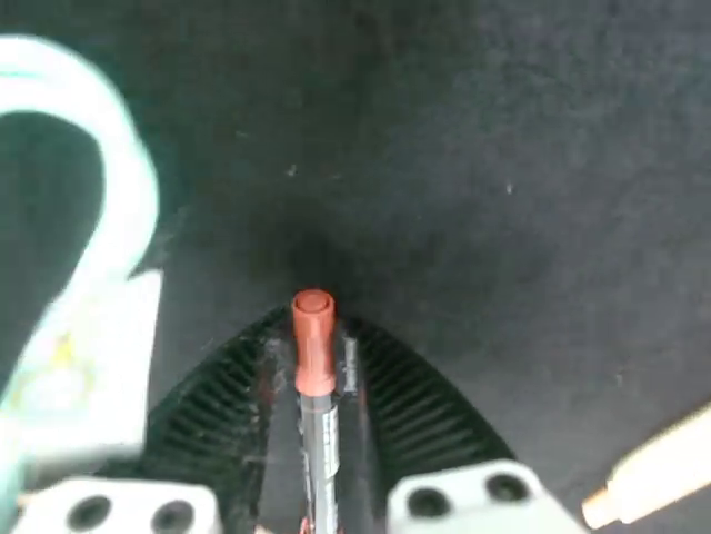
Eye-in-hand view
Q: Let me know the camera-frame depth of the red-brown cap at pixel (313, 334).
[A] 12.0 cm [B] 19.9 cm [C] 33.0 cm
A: A
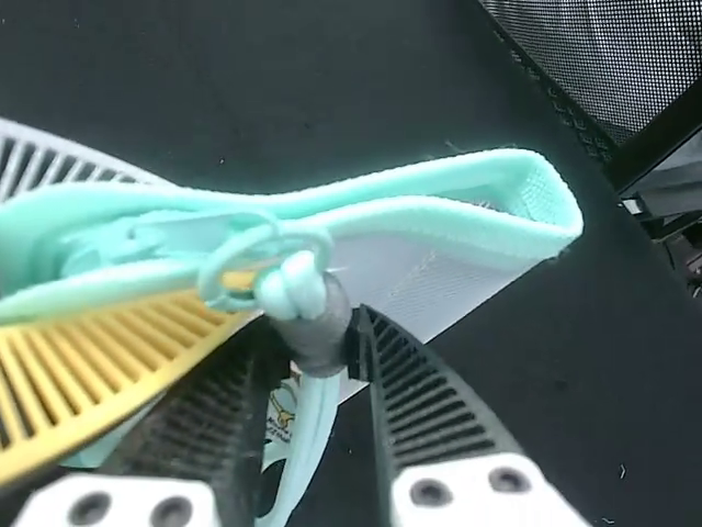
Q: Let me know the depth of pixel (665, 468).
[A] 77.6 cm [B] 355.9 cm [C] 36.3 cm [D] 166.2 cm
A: C
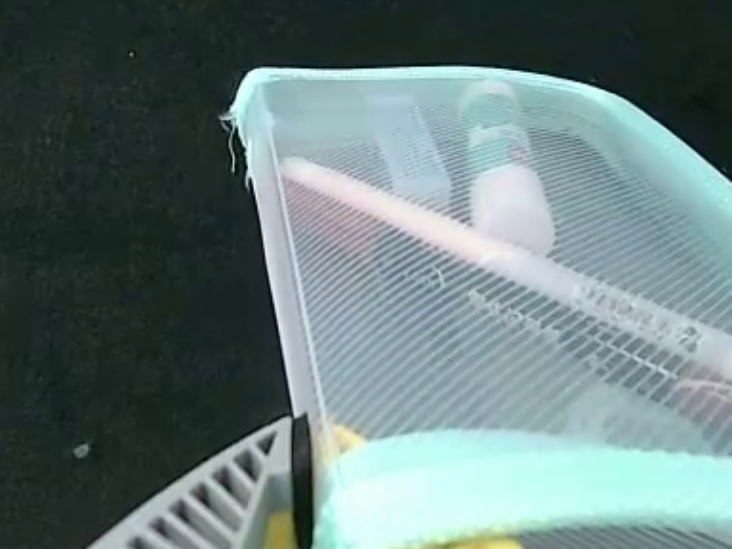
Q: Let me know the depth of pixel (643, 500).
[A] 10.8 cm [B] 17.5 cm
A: A
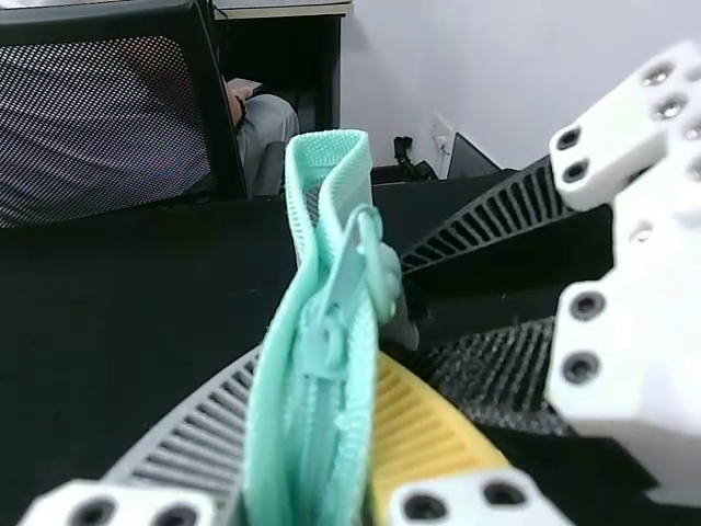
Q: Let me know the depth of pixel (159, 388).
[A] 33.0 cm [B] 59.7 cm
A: A
